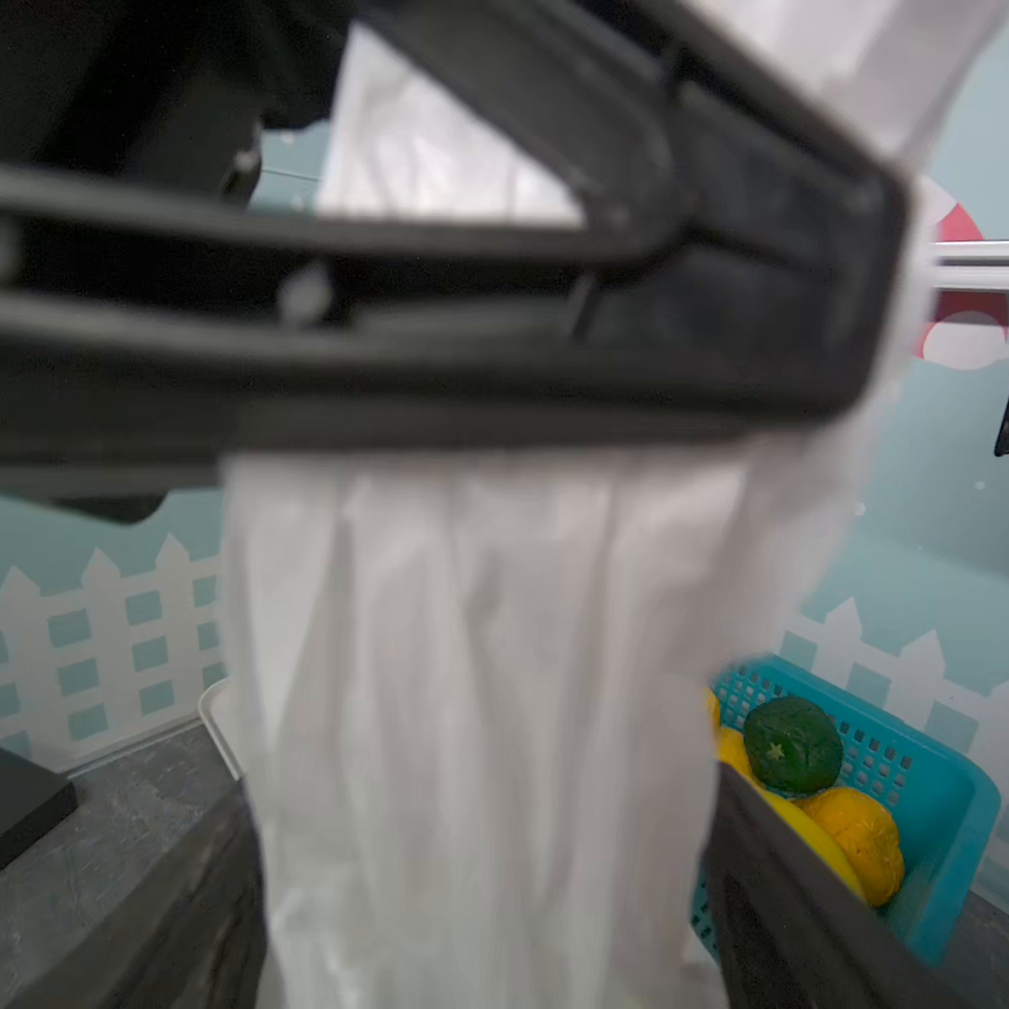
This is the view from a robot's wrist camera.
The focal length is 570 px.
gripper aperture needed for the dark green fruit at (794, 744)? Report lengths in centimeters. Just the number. 6.6
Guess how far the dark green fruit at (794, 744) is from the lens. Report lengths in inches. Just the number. 16.8
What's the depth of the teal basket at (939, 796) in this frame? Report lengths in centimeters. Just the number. 39.8
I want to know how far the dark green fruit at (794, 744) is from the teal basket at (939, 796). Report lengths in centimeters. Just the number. 9.4
